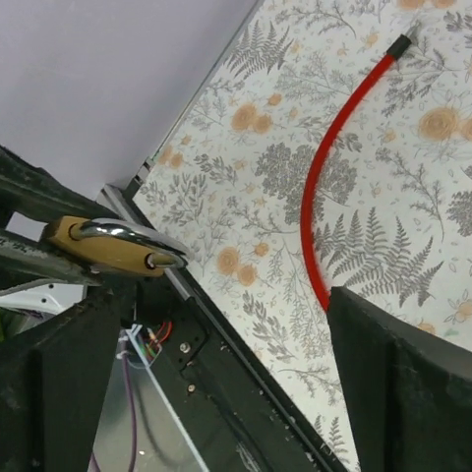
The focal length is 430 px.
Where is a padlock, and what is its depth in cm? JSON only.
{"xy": [99, 246], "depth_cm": 13.1}
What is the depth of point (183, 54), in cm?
75.5
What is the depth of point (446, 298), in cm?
40.7
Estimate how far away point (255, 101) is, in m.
0.634
